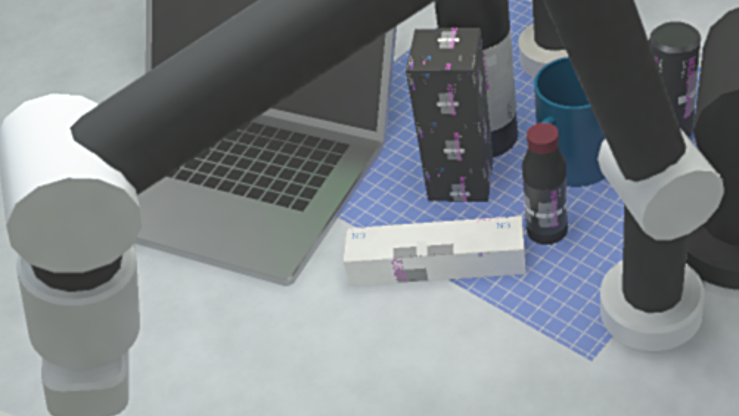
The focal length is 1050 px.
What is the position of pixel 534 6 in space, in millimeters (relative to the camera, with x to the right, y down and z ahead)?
(191, -234, 1213)

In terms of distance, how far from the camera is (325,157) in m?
1.202

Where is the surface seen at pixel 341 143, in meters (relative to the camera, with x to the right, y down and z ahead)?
(-0.031, -0.073, 1.213)

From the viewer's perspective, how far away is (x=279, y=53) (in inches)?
24.63

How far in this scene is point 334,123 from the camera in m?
1.230

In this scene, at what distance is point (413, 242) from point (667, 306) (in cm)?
26.0

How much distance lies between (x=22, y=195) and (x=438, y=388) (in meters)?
0.477

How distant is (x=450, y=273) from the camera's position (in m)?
1.054

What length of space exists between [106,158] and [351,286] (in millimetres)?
477

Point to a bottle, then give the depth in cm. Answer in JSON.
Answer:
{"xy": [545, 186], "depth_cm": 101.3}

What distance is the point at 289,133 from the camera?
1.239 metres

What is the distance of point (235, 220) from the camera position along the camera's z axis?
3.783ft

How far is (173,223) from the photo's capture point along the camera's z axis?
1165 mm

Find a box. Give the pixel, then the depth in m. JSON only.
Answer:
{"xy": [434, 251], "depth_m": 1.039}

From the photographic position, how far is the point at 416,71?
3.330ft

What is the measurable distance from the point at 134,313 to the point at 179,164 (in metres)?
0.139
